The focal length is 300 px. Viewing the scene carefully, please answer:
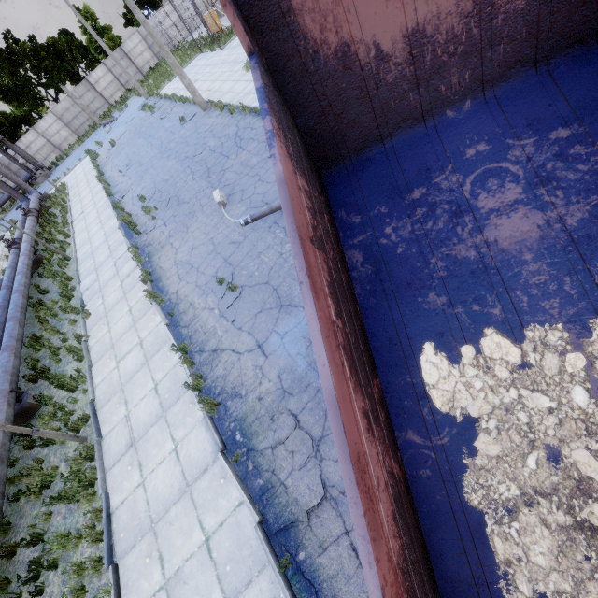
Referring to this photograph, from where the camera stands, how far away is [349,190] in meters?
3.33

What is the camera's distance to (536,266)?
2475 mm

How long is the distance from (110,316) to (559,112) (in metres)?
12.8

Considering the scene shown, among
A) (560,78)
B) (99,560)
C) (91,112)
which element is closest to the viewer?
(560,78)

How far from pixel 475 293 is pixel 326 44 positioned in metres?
2.52

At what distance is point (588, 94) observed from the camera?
8.38 ft

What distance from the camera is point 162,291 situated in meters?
10.3

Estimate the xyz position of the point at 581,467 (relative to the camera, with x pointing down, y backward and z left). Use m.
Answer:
(1.18, -2.09, -1.98)

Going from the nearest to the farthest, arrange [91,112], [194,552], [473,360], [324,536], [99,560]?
1. [473,360]
2. [324,536]
3. [194,552]
4. [99,560]
5. [91,112]

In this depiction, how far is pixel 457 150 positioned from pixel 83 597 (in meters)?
9.74

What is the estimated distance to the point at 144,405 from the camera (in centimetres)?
786

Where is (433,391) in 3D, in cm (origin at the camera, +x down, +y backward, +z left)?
(80, -259, -116)

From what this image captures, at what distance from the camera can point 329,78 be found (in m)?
2.76

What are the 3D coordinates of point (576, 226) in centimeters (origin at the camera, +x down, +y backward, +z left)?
(-58, -241, -224)

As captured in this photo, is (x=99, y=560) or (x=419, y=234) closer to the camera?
(x=419, y=234)

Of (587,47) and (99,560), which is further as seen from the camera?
(99,560)

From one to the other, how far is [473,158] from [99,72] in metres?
50.6

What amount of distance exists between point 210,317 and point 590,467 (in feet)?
25.6

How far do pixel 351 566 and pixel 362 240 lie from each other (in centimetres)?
450

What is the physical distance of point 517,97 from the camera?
9.14 feet

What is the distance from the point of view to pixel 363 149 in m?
3.27

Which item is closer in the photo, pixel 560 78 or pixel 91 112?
pixel 560 78

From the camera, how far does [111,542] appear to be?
6.20m
